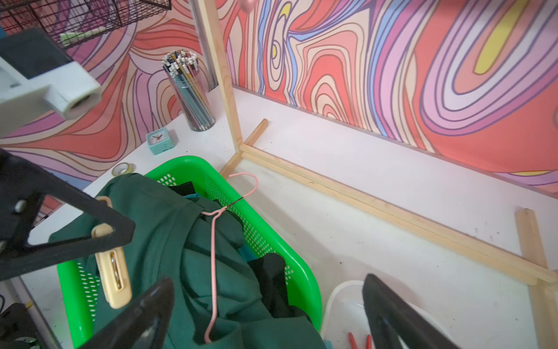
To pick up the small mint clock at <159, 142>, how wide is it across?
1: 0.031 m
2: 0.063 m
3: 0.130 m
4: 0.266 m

2

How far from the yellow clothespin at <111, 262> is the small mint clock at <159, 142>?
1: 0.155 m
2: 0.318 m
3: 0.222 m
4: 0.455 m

4

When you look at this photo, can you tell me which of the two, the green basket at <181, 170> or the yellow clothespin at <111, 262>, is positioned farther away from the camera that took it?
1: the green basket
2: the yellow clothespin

1

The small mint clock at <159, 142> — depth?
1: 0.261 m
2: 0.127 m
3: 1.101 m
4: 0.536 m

4

